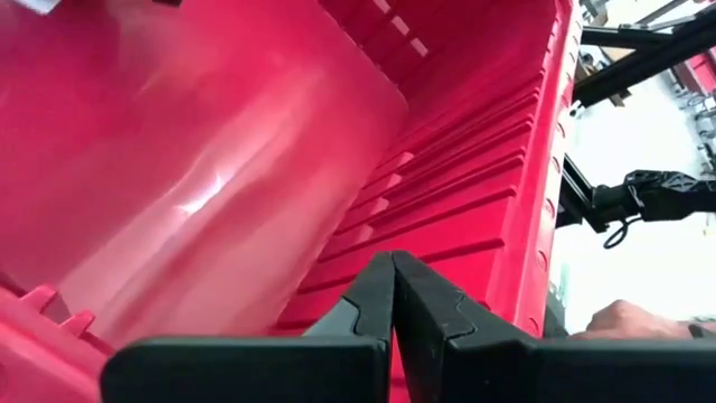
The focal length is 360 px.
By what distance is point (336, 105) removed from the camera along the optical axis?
0.326m

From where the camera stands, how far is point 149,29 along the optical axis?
0.857ft

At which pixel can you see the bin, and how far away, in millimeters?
[224,168], 263 millimeters

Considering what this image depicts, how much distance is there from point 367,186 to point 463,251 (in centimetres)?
16.0

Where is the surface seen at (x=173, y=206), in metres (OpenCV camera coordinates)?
(-0.124, 0.001, 0.240)

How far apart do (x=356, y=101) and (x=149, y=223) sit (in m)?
0.201

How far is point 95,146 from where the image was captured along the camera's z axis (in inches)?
8.92

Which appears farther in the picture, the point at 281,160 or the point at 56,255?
the point at 281,160

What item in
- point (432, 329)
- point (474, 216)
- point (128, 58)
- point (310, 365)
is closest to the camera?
point (310, 365)

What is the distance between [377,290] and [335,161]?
239 millimetres

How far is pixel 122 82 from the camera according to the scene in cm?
24.5

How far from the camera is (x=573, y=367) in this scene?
35mm

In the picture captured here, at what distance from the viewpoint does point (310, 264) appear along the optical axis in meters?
0.270

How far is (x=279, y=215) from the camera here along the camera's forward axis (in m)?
0.271

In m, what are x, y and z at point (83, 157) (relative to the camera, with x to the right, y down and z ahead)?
(-0.172, -0.029, 0.222)

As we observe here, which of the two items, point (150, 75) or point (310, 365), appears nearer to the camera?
point (310, 365)

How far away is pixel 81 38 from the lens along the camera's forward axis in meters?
0.238

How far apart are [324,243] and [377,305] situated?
0.212 meters
